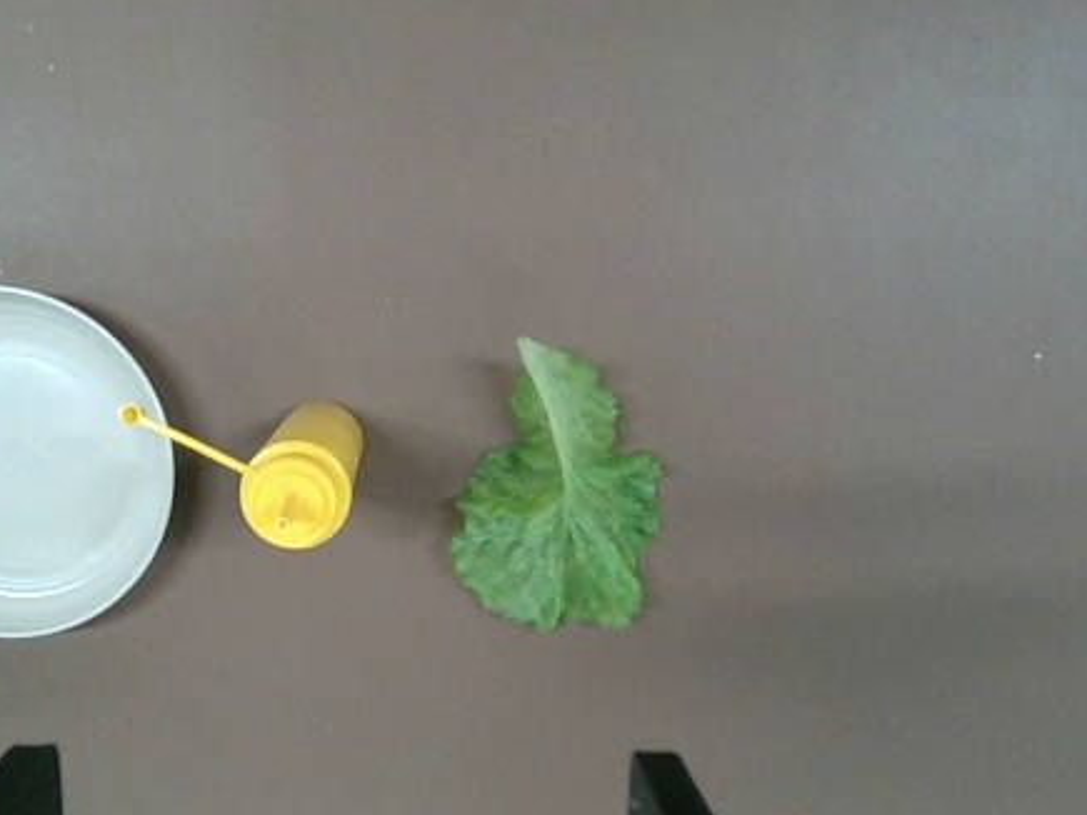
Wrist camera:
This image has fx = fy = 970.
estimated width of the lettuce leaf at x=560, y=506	0.11 m
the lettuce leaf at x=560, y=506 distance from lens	0.53 m
